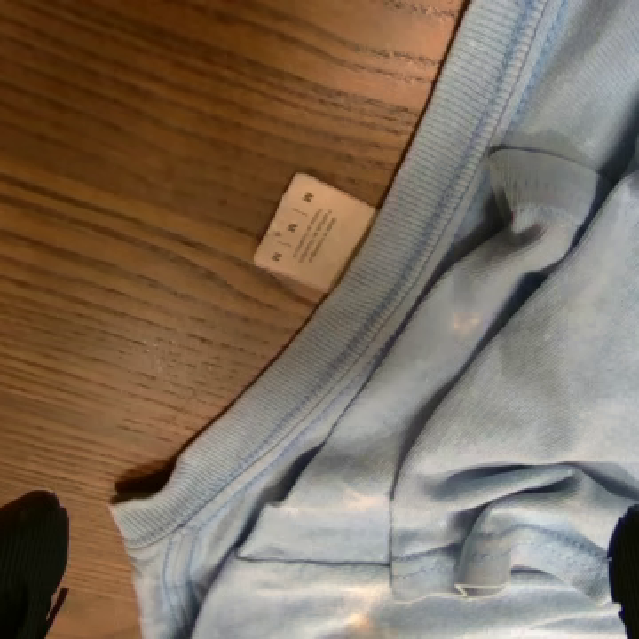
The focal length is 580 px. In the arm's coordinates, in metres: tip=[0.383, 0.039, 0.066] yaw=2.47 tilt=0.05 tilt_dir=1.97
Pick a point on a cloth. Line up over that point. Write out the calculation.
Cloth: at (602, 338)
Spot straight below the gripper: (329, 322)
Gap right in the picture: about 0.069 m
Gap up in the picture: about 0.005 m, after correcting for the viewing angle (in raw pixels, the point is below the landing spot)
Picture right, in the arm's axes = (cos(yaw), sin(yaw)) = (cos(2.47), sin(2.47)) = (-0.783, 0.622)
Picture up, in the arm's axes = (-sin(yaw), cos(yaw)) = (-0.622, -0.783)
Move = gap right * picture right + gap up * picture up = 0.069 * (-0.783, 0.622) + 0.005 * (-0.622, -0.783) = (-0.057, 0.039) m
Goal = tip + move = (0.383, 0.039) + (-0.057, 0.039) = (0.326, 0.078) m
Length of the move = sqrt((-0.057)^2 + 0.039^2) = 0.069 m
Lined up to begin with (within 0.02 m)? 0.069 >= 0.02, so no
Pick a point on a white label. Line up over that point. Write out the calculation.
White label: at (323, 219)
Spot straight below the gripper: (329, 322)
Gap right in the picture: about -0.002 m
Gap up in the picture: about 0.029 m
Picture right, in the arm's axes = (cos(yaw), sin(yaw)) = (cos(2.47), sin(2.47)) = (-0.783, 0.622)
Picture up, in the arm's axes = (-sin(yaw), cos(yaw)) = (-0.622, -0.783)
Move = gap right * picture right + gap up * picture up = -0.002 * (-0.783, 0.622) + 0.029 * (-0.622, -0.783) = (-0.016, -0.024) m
Goal = tip + move = (0.383, 0.039) + (-0.016, -0.024) = (0.367, 0.015) m
Length of the move = sqrt((-0.016)^2 + (-0.024)^2) = 0.029 m
Lined up to begin with (within 0.02 m)? 0.029 >= 0.02, so no
